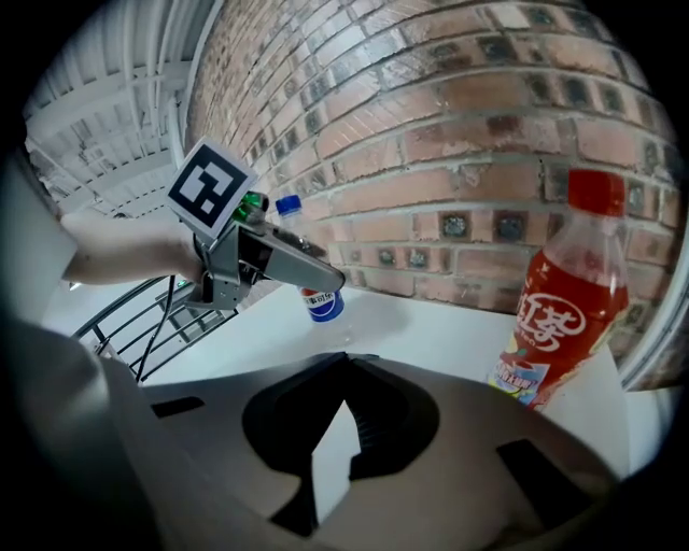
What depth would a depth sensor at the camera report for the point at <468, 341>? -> 0.205 metres.
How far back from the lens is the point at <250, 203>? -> 0.168 metres.
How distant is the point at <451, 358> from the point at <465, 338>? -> 0.044 metres.
